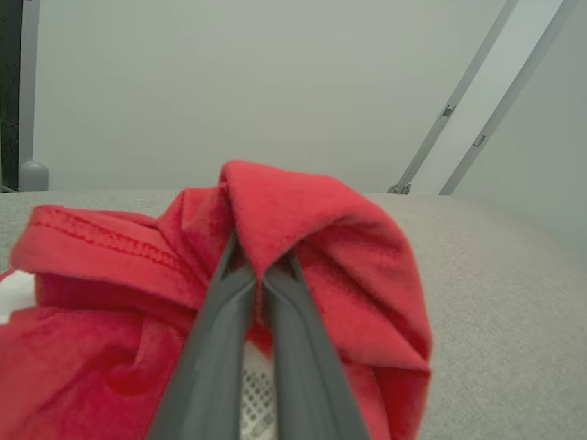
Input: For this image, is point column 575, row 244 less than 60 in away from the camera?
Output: Yes.
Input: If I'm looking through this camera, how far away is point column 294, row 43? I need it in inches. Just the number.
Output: 23.7
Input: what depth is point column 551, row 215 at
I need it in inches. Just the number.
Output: 33.9
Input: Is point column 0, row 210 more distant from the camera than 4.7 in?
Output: Yes.
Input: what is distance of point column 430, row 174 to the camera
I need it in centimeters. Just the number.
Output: 111.2
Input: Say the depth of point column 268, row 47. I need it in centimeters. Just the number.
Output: 57.8
